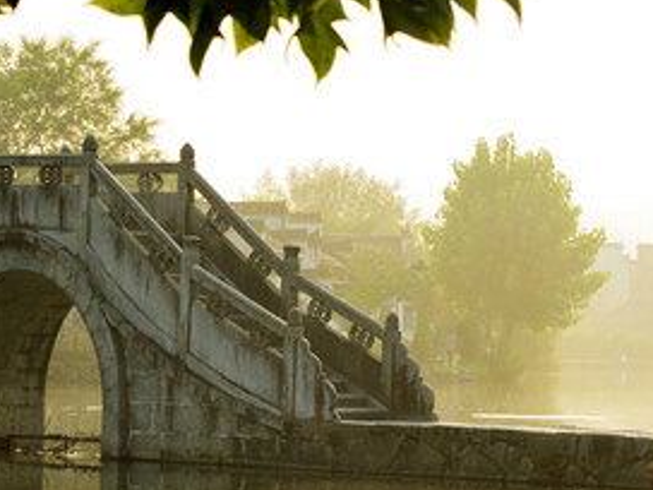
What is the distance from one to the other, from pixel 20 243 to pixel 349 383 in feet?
15.2

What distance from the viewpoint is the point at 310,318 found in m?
21.1

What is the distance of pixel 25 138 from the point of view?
178 ft

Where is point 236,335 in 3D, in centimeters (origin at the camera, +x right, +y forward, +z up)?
(-104, 1974, -104)

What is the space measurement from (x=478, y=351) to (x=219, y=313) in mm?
44707

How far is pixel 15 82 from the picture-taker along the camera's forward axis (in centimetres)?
5312

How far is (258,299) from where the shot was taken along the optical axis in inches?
855

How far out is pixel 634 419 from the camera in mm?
31481

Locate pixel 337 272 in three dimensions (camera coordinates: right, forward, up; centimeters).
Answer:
(40, 6481, -105)

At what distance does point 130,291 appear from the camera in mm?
20700

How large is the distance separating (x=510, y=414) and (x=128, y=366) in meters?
14.2

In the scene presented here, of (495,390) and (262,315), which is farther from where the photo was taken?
(495,390)

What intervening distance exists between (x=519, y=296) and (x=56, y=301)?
41.3 meters

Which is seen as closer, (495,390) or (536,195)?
(495,390)

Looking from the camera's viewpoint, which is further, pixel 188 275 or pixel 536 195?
pixel 536 195

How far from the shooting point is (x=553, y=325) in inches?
2535

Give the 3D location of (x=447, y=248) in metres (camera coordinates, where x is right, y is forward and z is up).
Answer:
(4.58, 65.07, -0.14)

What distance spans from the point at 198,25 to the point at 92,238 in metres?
17.8

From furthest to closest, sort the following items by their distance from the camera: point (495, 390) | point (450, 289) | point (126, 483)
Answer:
point (450, 289), point (495, 390), point (126, 483)

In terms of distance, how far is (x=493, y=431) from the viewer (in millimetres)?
18529

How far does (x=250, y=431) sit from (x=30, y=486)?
2960 millimetres

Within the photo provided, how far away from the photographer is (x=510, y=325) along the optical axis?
63.8m

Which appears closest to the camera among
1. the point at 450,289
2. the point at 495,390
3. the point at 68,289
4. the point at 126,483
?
the point at 126,483
